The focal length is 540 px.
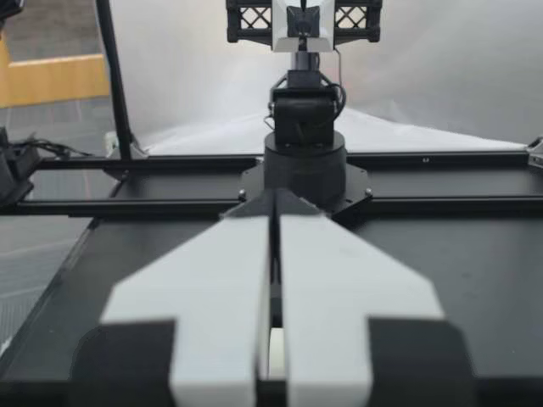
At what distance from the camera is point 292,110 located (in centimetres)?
61.3

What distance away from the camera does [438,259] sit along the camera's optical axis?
2.265 ft

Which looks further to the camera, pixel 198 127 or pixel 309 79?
pixel 198 127

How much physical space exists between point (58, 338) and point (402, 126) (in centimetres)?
82.2

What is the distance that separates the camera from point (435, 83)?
109.9cm

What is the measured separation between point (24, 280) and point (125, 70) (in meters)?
1.15

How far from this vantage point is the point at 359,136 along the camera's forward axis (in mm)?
1093

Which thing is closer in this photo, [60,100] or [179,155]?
[179,155]

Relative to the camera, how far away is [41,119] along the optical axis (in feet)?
9.78

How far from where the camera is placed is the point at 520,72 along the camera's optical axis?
1021mm

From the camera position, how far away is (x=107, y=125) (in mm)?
2868

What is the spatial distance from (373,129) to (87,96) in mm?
2594

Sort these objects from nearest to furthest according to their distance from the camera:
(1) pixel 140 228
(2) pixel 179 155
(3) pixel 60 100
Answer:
(1) pixel 140 228
(2) pixel 179 155
(3) pixel 60 100

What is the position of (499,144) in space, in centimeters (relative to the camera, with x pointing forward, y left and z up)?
(104.3, -44.5, 12.9)

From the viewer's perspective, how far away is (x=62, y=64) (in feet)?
10.43

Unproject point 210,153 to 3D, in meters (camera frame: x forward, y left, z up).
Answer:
(1.017, 0.109, 0.110)

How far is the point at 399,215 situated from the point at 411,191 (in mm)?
82

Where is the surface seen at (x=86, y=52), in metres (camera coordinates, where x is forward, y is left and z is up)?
(3.363, 1.139, 0.989)

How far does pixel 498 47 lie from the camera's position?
3.344 ft

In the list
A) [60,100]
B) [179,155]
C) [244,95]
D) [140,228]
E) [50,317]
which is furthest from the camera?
[60,100]

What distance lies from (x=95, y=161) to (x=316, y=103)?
0.48 metres

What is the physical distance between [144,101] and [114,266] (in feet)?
1.52

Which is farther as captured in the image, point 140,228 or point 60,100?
point 60,100
